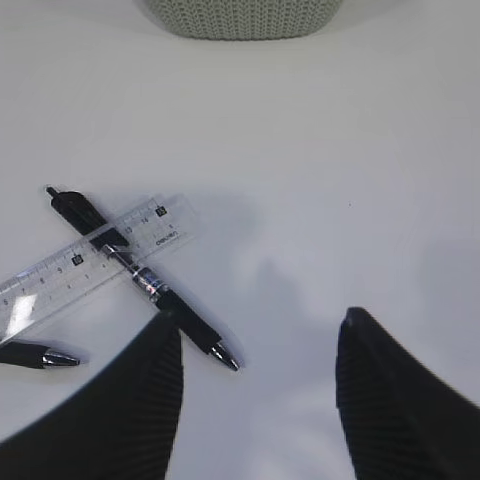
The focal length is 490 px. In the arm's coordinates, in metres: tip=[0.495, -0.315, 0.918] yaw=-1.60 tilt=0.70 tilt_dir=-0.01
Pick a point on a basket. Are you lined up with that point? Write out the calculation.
Basket: at (239, 15)
Where the gripper would land if it went straight down: (257, 343)
Error right in the image ≈ -0.010 m
Error up in the image ≈ 0.191 m
Image right, in the arm's axes = (cos(yaw), sin(yaw)) = (cos(-1.60), sin(-1.60)) = (-0.029, -1.000)
Image up, in the arm's axes = (-sin(yaw), cos(yaw)) = (1.000, -0.029)
Move = error right × image right + error up × image up = -0.010 × (-0.029, -1.000) + 0.191 × (1.000, -0.029) = (0.191, 0.004) m
Target = tip + move = (0.495, -0.315) + (0.191, 0.004) = (0.686, -0.311) m
Length of the move = √(0.191² + 0.004²) = 0.191 m
Lined up (within 0.02 m)? 0.191 ≥ 0.02, so no
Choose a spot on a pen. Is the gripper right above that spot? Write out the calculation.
Pen: at (139, 280)
Where the gripper would land if it went straight down: (257, 343)
Error right in the image ≈ -0.062 m
Error up in the image ≈ 0.033 m
Image right, in the arm's axes = (cos(yaw), sin(yaw)) = (cos(-1.60), sin(-1.60)) = (-0.029, -1.000)
Image up, in the arm's axes = (-sin(yaw), cos(yaw)) = (1.000, -0.029)
Move = error right × image right + error up × image up = -0.062 × (-0.029, -1.000) + 0.033 × (1.000, -0.029) = (0.035, 0.061) m
Target = tip + move = (0.495, -0.315) + (0.035, 0.061) = (0.530, -0.254) m
Length of the move = √(0.035² + 0.061²) = 0.070 m
Lined up (within 0.02 m)? 0.070 ≥ 0.02, so no
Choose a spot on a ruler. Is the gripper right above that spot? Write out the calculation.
Ruler: at (61, 270)
Where the gripper would land if it went straight down: (257, 343)
Error right in the image ≈ -0.102 m
Error up in the image ≈ 0.039 m
Image right, in the arm's axes = (cos(yaw), sin(yaw)) = (cos(-1.60), sin(-1.60)) = (-0.029, -1.000)
Image up, in the arm's axes = (-sin(yaw), cos(yaw)) = (1.000, -0.029)
Move = error right × image right + error up × image up = -0.102 × (-0.029, -1.000) + 0.039 × (1.000, -0.029) = (0.042, 0.101) m
Target = tip + move = (0.495, -0.315) + (0.042, 0.101) = (0.537, -0.214) m
Length of the move = √(0.042² + 0.101²) = 0.109 m
Lined up (within 0.02 m)? 0.109 ≥ 0.02, so no
